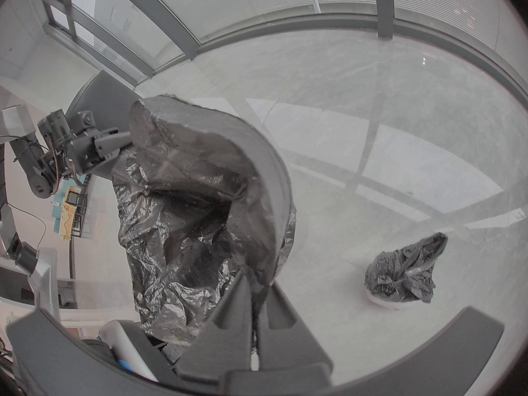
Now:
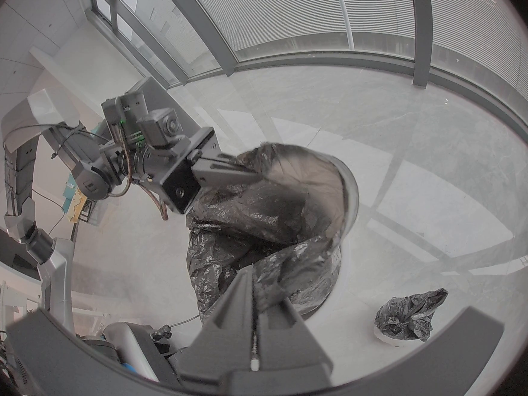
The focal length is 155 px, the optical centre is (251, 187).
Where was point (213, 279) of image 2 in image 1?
[159, 247]
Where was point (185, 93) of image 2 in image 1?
[153, 86]
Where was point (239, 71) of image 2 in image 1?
[202, 53]
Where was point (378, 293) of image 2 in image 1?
[365, 250]
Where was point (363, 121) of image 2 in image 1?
[327, 76]
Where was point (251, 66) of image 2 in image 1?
[213, 46]
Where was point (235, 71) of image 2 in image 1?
[198, 54]
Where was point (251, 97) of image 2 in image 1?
[215, 75]
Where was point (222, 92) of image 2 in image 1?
[187, 76]
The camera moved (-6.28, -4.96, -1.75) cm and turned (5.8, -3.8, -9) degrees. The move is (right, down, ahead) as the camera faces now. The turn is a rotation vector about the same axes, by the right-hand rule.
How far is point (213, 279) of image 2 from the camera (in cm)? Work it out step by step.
In image 1: (159, 247)
Lens distortion: too large to triangulate
Estimated depth ≈ 18.9 cm
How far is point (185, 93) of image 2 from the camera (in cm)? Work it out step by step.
In image 1: (153, 86)
Lens distortion: too large to triangulate
Estimated depth ≈ 178.9 cm
